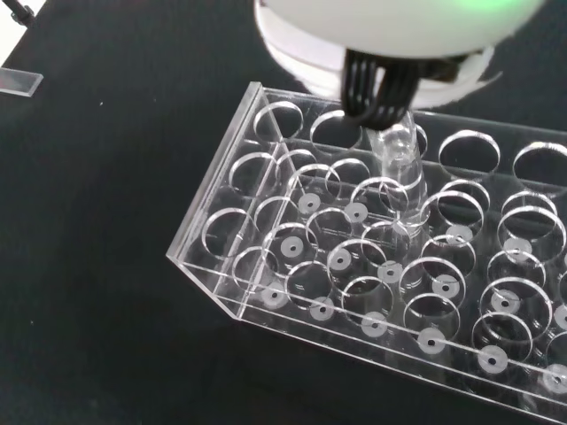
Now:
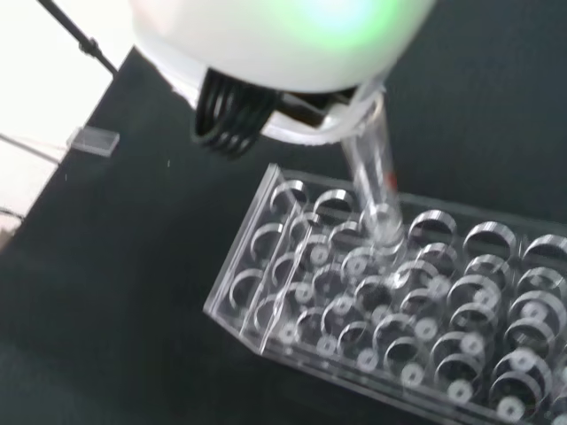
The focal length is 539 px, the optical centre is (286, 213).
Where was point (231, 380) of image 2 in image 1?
[204, 353]
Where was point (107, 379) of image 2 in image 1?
[49, 356]
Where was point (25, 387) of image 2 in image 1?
out of view
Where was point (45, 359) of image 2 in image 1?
out of view
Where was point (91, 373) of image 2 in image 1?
[29, 349]
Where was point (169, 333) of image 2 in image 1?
[126, 298]
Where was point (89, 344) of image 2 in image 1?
[26, 315]
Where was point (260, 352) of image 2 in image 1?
[240, 319]
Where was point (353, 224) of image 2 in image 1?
[354, 162]
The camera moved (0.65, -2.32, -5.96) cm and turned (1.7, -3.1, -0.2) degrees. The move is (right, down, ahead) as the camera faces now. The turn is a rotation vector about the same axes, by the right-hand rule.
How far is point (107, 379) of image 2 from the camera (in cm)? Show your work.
Same point in image 1: (49, 356)
Lens distortion: small
Without the rotation = (49, 356) rotated by (-1.7, 3.1, 0.2) degrees = (81, 369)
Parallax in x = 81 - 107 = -26 px
Pixels from centre = 81 - 286 = -205 px
Depth = (focal length * move right - pixels from centre * move ahead) / parallax = (539 * 0.65 - (-205) * (-5.96)) / (-26) = (350.35 - 1221.8) / (-26) = -871.45 / (-26) = 33.5 cm
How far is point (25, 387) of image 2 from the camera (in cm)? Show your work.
Same point in image 1: out of view, so can't triangulate
Estimated depth ~ 34.2 cm
